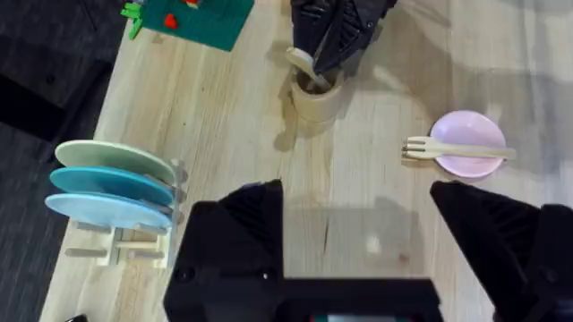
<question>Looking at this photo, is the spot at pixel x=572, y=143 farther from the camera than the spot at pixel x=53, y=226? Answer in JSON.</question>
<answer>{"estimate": false}</answer>
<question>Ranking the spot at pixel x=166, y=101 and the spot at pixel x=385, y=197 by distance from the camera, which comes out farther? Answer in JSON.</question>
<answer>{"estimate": "spot at pixel x=166, y=101"}</answer>
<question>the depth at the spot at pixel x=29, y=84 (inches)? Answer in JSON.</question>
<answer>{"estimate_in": 56.4}</answer>
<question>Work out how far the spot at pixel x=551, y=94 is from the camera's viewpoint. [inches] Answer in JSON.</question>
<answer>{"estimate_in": 15.0}</answer>
